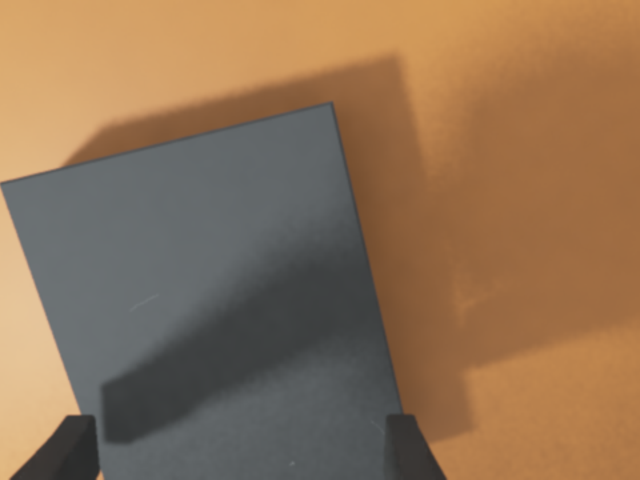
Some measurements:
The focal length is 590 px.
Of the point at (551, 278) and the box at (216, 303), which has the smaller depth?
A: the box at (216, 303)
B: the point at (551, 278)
A: the box at (216, 303)

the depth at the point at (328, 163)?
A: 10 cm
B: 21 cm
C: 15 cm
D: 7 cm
C: 15 cm

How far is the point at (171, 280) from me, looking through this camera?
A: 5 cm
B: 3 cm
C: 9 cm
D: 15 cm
D: 15 cm

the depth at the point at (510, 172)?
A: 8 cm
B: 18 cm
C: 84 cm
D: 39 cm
B: 18 cm

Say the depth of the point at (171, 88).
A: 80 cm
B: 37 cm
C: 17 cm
C: 17 cm

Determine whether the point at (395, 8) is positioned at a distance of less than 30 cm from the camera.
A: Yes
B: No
A: Yes

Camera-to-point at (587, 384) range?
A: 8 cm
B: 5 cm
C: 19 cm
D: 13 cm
C: 19 cm

